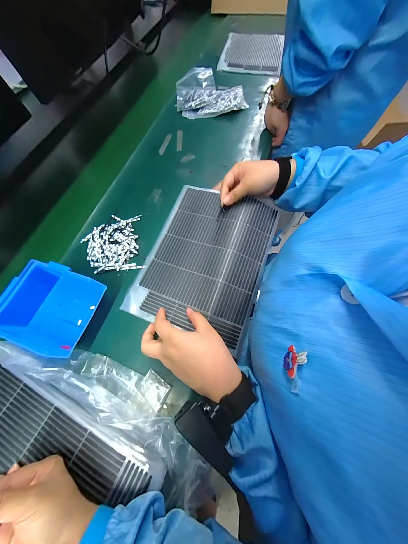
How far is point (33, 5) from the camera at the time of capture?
1.634 ft

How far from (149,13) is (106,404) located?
200.1cm

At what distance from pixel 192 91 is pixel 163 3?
109.7 cm

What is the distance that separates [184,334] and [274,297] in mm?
131

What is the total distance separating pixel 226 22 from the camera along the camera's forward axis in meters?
0.91

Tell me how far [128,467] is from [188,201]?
45.1 centimetres

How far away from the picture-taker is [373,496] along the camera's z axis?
0.10 metres

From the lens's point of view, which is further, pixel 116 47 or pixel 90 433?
pixel 116 47

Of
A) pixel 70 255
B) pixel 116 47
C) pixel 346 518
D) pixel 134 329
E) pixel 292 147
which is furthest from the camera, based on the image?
pixel 116 47

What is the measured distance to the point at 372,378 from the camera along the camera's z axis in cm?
13.3

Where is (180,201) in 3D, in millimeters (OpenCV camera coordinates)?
(-53, -162, 406)

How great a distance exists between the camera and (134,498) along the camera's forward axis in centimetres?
20.5

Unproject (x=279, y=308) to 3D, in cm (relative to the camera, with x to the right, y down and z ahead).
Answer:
(9.2, 4.5, 21.4)

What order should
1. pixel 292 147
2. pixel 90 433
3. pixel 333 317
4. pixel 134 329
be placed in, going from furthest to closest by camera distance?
pixel 292 147, pixel 134 329, pixel 90 433, pixel 333 317

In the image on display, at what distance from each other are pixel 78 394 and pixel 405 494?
13.04 inches

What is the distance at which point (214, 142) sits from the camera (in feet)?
1.66

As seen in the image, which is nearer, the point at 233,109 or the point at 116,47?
the point at 233,109

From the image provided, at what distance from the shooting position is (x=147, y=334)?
28.5 cm

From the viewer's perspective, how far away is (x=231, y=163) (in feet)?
1.55

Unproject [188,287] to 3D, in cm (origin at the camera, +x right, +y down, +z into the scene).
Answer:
(-2.9, 3.0, 33.3)

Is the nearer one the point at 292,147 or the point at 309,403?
the point at 309,403

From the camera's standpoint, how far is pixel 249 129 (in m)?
0.55

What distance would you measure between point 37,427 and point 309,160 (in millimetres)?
585
